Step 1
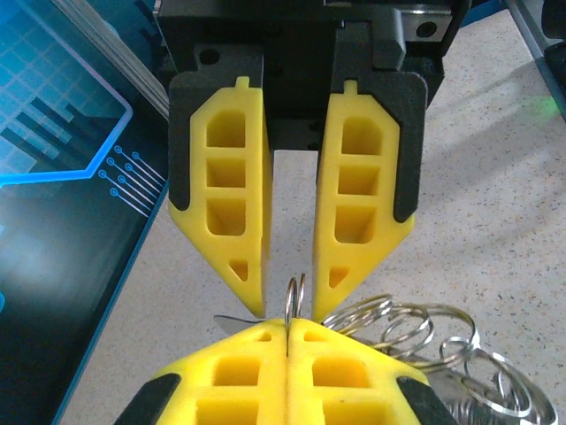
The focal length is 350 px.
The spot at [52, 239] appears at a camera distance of 0.603 meters.
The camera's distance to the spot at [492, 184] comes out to 0.375 meters.
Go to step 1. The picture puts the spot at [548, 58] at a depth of 0.432 meters.
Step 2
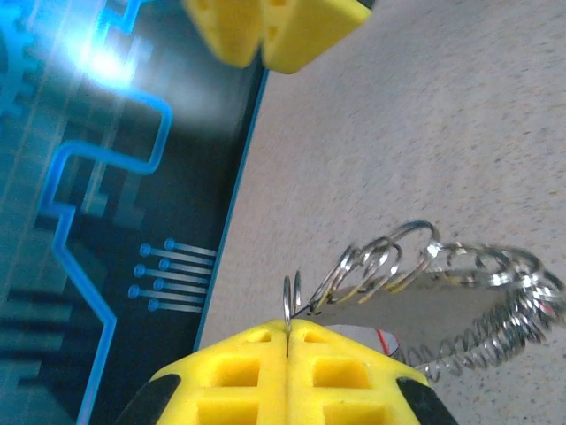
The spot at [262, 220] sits 0.562 meters from the camera.
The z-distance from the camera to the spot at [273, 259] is 0.508 meters.
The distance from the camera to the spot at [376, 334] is 0.345 meters.
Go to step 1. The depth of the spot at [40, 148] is 0.615 meters.
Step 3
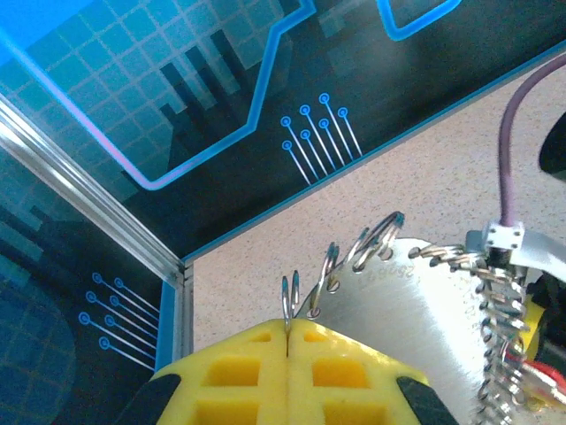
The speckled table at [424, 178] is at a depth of 0.513 meters.
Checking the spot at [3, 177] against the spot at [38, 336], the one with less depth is the spot at [38, 336].
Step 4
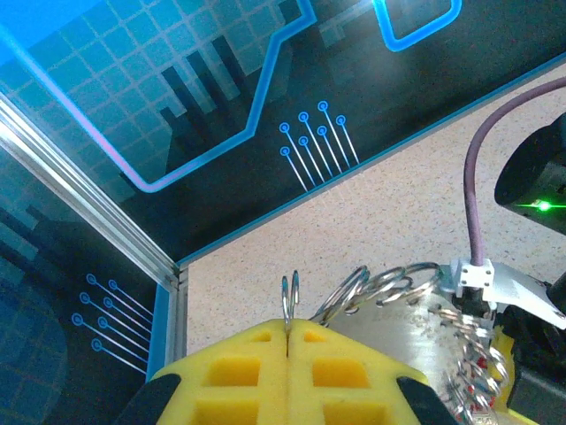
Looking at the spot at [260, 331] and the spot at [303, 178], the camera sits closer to the spot at [260, 331].
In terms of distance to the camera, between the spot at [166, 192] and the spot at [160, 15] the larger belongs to the spot at [166, 192].
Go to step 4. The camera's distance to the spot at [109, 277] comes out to 0.550 meters.
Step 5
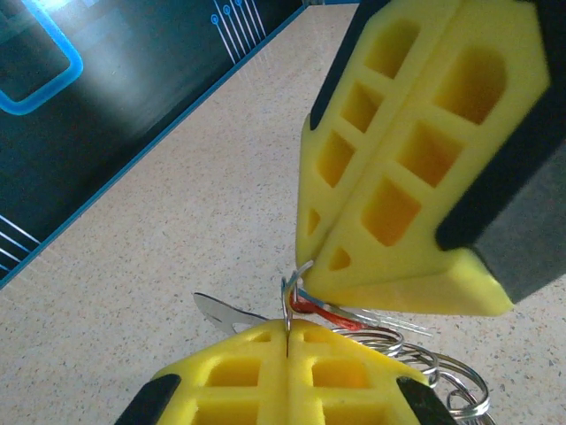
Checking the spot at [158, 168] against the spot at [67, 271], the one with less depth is the spot at [67, 271].
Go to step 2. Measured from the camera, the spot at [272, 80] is 0.662 meters away.
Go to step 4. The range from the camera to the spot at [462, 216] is 0.448 meters.
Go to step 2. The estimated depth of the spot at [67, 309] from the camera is 0.536 meters.
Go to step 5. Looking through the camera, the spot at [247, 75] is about 0.659 meters away.
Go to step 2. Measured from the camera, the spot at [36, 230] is 0.509 meters away.
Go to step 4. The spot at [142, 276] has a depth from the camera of 0.636 meters.
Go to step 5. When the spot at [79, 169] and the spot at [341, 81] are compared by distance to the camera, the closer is the spot at [341, 81].
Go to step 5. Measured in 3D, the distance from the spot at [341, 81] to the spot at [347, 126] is 0.011 meters.
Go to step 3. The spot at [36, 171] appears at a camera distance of 0.502 meters.
